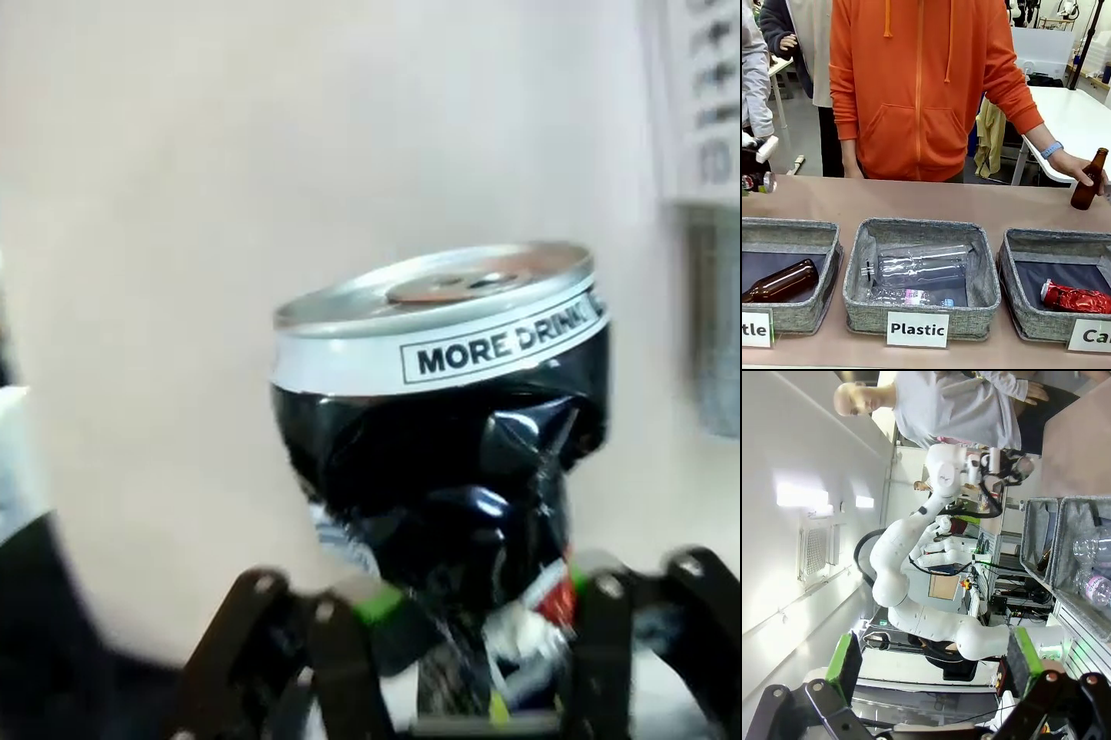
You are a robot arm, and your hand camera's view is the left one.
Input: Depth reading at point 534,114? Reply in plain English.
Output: 7.2 in from the camera.
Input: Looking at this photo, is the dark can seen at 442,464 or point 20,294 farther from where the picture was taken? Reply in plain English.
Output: Point 20,294 is more distant.
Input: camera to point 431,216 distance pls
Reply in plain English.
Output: Looks like 7.9 in.
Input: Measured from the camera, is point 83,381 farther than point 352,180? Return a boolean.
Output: true
